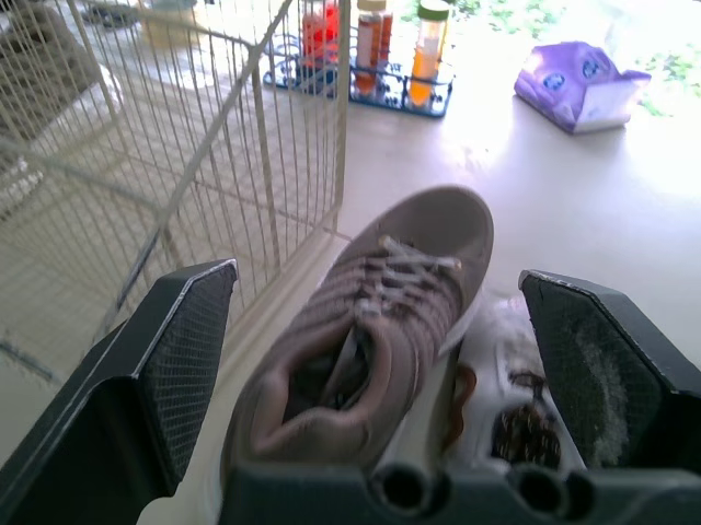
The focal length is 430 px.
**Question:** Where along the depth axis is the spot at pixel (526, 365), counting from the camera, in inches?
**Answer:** About 8.4in from the camera.

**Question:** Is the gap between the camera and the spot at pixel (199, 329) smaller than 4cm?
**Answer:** no

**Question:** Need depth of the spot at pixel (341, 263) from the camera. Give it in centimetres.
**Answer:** It's 24.8cm away.

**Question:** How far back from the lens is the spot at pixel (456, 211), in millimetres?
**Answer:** Depth: 271mm.

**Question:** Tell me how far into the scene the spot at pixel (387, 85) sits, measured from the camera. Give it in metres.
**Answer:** Roughly 0.510m.

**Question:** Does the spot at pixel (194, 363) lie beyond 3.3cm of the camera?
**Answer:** yes

